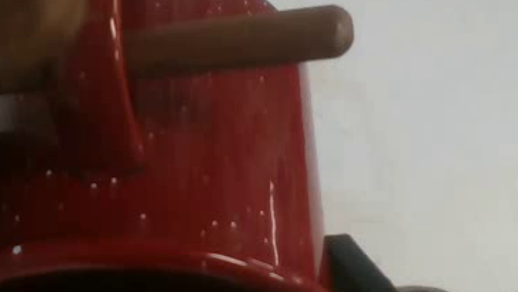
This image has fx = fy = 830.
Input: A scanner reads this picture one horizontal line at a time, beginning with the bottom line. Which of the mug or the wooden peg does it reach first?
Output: The mug
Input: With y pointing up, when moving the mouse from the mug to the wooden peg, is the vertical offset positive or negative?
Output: Positive
